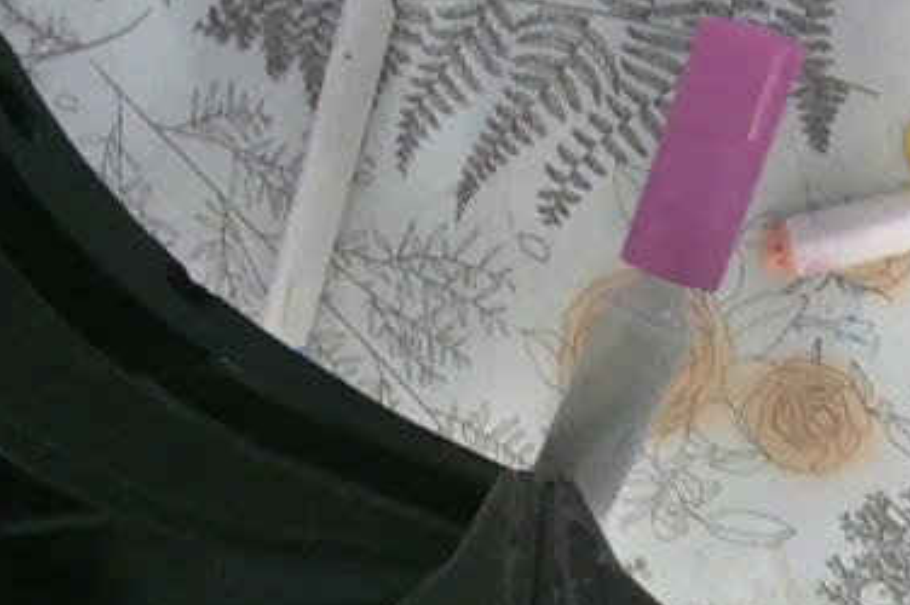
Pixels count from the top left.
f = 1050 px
- the purple cap at (736, 81) est. width: 1.2 centimetres
- the purple cap at (736, 81) length: 3.1 centimetres
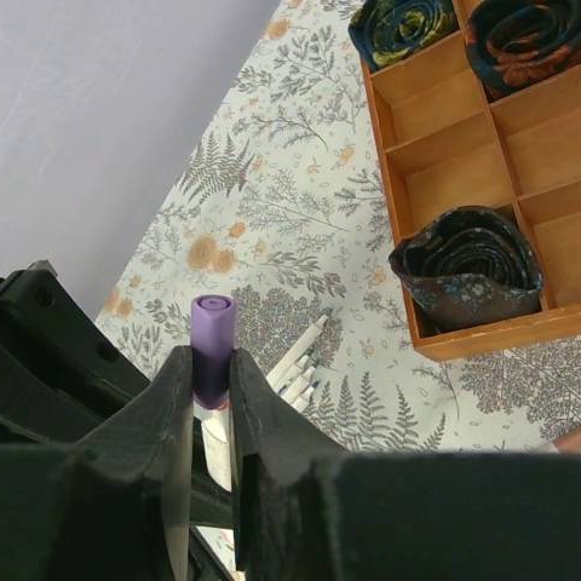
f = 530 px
- the purple pen cap est. width: 1.0 centimetres
- the purple pen cap length: 3.1 centimetres
